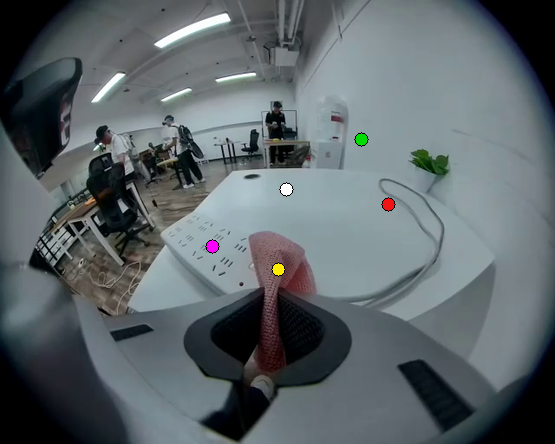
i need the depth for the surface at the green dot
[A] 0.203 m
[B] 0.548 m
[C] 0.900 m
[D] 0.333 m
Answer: [C] 0.900 m
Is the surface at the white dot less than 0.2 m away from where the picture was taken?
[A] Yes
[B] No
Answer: [B] No
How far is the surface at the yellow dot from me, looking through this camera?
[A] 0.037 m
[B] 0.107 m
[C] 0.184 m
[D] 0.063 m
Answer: [B] 0.107 m
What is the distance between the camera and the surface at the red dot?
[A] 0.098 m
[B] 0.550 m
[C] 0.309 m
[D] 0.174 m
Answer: [C] 0.309 m
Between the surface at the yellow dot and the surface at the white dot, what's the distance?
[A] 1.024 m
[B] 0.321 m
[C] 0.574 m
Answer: [B] 0.321 m
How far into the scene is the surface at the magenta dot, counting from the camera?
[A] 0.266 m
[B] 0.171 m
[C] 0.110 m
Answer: [B] 0.171 m
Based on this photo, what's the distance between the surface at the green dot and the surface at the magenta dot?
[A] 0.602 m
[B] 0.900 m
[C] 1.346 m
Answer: [C] 1.346 m
